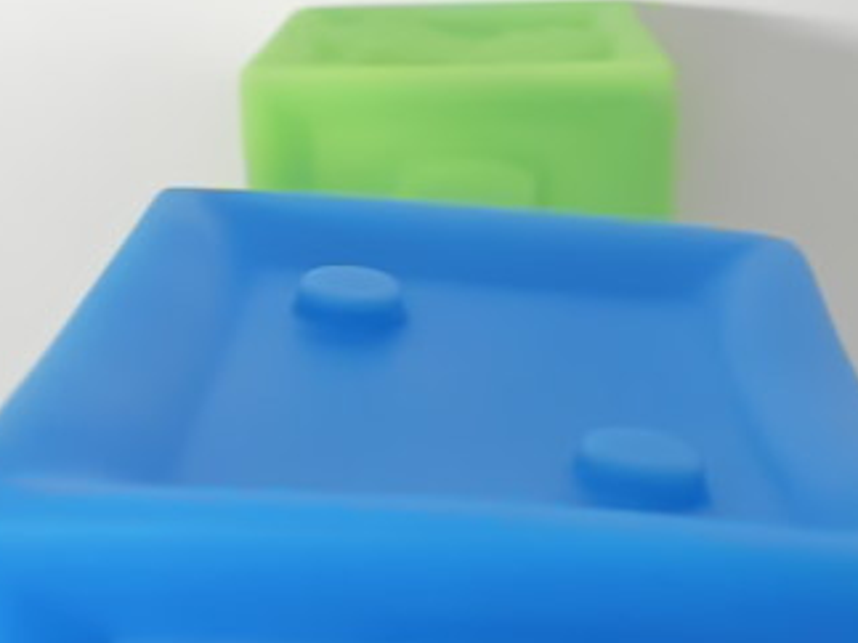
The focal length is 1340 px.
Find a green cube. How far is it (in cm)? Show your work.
Location: (490, 102)
Opposite edges: (243, 110), (673, 110)
Apparent size = 673 - 243 = 430 px
Real size ≈ 5.3 cm
Distance = focal length * real size / apparent size = 1340 * 5.3 / 430 = 16.5 cm
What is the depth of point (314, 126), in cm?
16.5
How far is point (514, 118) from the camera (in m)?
0.165
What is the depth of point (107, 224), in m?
0.220
